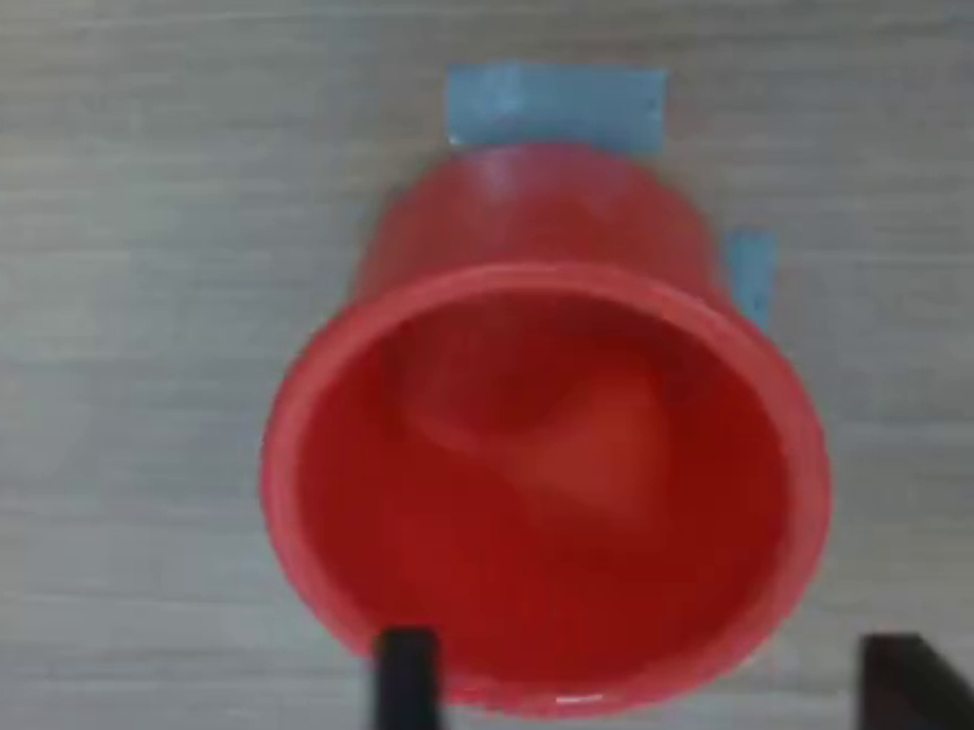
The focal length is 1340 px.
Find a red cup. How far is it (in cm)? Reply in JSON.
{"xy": [539, 451], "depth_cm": 29.9}
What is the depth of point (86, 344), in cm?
31.2
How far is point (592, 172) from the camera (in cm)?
26.2
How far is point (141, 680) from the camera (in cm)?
35.6
